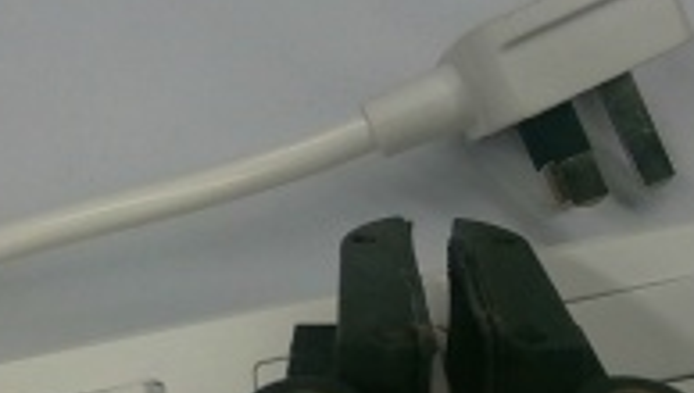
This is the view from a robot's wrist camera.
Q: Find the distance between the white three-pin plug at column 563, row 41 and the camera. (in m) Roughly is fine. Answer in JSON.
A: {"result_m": 0.12}
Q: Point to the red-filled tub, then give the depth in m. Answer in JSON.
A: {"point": null, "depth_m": null}
